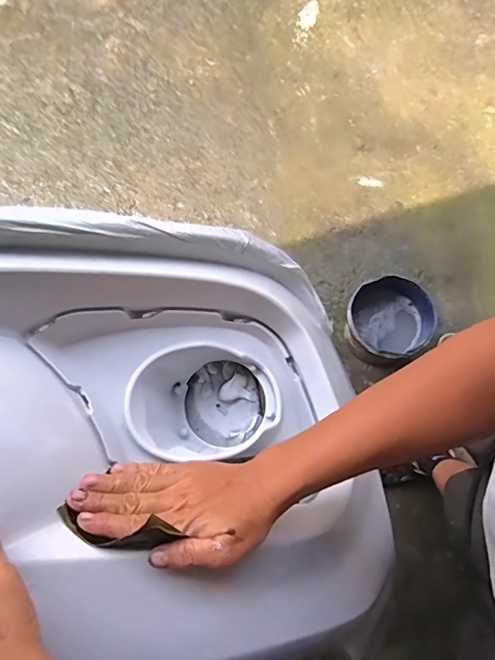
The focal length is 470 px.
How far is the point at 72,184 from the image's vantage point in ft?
5.41

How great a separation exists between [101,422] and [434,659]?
135.1 centimetres

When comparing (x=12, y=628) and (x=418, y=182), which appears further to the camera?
(x=418, y=182)

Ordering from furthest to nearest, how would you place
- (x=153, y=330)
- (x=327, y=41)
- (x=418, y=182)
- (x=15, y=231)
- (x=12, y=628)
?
(x=327, y=41) → (x=418, y=182) → (x=153, y=330) → (x=15, y=231) → (x=12, y=628)

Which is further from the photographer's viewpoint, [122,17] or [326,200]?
[122,17]

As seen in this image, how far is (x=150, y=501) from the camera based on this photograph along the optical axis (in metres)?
0.42

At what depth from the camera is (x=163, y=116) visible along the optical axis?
1.68m

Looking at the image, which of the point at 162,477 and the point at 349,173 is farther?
the point at 349,173

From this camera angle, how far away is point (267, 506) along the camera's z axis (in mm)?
411

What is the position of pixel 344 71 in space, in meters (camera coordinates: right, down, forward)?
(0.347, -0.928, 1.688)

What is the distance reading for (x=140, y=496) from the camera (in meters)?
0.42

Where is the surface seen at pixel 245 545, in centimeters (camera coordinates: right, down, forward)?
(-0.2, 18.2, 39.7)

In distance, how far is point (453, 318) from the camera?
55.77 inches

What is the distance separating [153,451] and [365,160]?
4.564ft

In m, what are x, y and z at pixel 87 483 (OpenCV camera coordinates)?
(-0.140, 0.134, 0.411)

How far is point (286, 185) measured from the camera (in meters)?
1.59

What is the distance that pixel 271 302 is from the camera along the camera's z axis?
54.1 cm

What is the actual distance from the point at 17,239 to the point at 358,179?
4.437ft

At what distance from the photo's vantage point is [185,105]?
1.69 m

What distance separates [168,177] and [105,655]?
148.1 cm

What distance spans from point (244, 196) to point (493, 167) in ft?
2.72

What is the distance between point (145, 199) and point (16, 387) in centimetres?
121.1

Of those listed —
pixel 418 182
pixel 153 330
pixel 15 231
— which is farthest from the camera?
pixel 418 182
